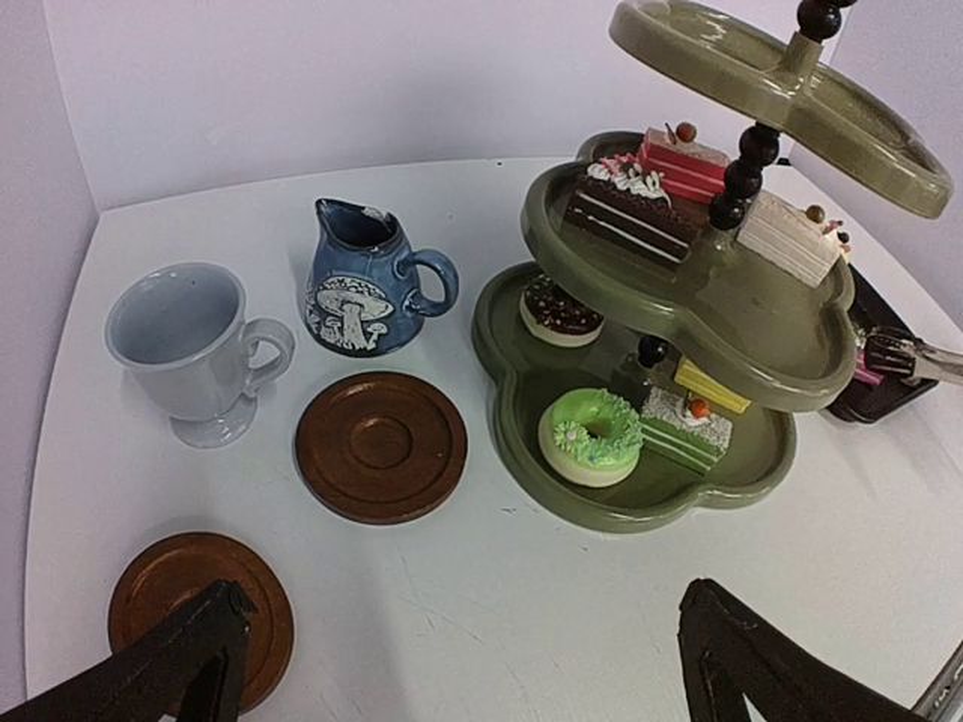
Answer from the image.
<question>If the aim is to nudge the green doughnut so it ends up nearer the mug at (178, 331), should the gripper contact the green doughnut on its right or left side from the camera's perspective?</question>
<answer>right</answer>
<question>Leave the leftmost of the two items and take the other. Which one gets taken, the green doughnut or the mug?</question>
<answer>the green doughnut</answer>
